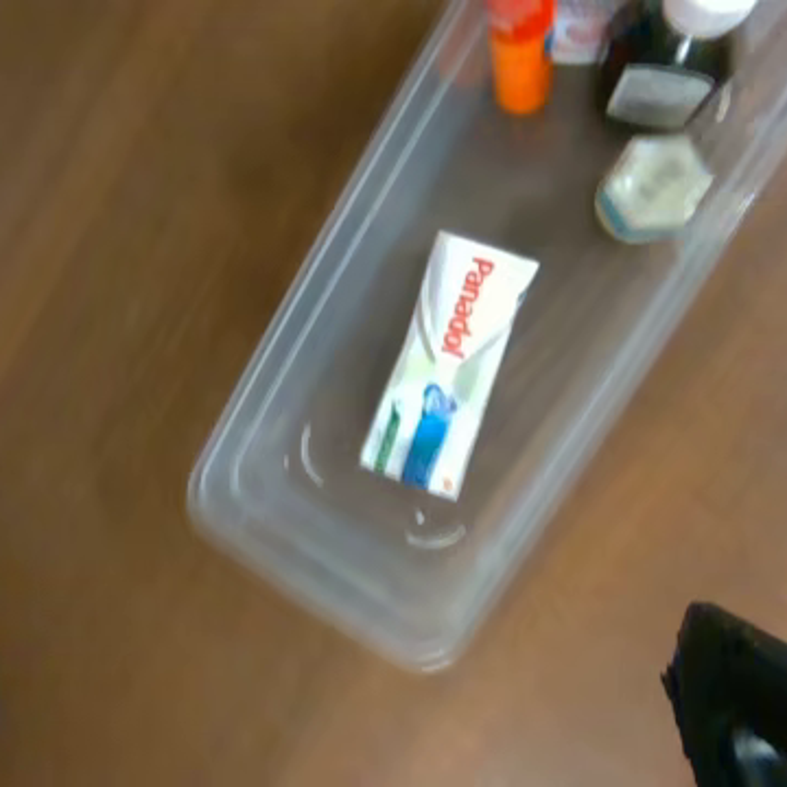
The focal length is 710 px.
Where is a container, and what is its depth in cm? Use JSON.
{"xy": [394, 558], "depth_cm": 38.8}
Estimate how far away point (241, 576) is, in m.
0.410
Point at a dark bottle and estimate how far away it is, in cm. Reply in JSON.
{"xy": [667, 57], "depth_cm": 28.1}
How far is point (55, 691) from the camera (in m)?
0.442
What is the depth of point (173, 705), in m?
0.423
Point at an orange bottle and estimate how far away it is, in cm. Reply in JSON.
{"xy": [525, 53], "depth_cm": 29.7}
